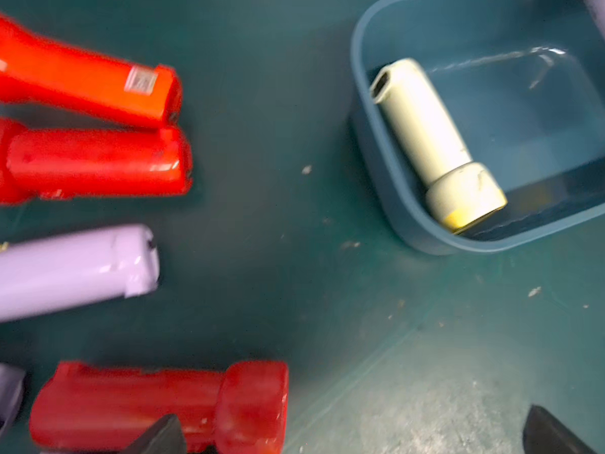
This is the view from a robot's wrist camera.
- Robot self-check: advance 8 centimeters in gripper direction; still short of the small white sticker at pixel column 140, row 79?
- Yes.
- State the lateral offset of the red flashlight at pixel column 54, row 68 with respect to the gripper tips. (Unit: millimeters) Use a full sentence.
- To line the gripper up with the red flashlight at pixel column 54, row 68, it needs to move 171 millimeters left.
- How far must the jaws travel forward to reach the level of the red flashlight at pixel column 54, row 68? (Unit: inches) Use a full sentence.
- Along the gripper's pointing direction, the red flashlight at pixel column 54, row 68 lies ahead of the fingertips by 5.9 inches.
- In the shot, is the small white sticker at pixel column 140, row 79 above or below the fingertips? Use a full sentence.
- The small white sticker at pixel column 140, row 79 appears above the fingertips in the shot.
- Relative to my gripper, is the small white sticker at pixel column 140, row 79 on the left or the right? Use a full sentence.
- To line up with the small white sticker at pixel column 140, row 79, the gripper must shift left.
